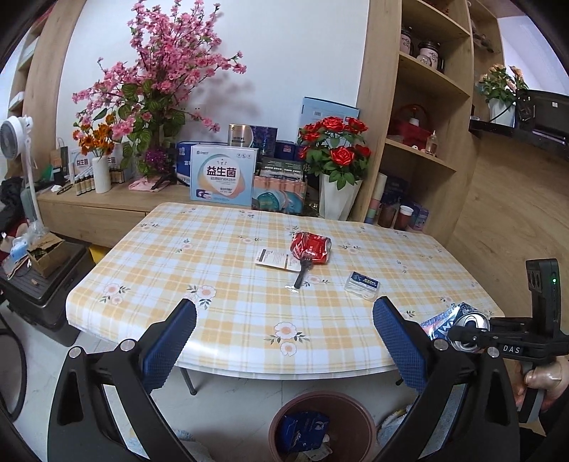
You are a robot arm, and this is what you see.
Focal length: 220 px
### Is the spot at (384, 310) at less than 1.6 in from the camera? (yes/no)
No

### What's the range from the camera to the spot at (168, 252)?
Maybe 19.8 in.

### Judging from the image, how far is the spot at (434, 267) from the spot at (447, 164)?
~18.5 in

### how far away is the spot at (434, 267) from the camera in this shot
It's about 25.0 in away.

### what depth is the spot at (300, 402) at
17.2 in, roughly.

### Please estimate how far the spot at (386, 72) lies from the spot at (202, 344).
Looks like 40.1 in.

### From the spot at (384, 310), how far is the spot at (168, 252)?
Estimated: 21.0 in.

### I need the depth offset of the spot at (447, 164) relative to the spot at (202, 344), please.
Looks like 16.3 in.

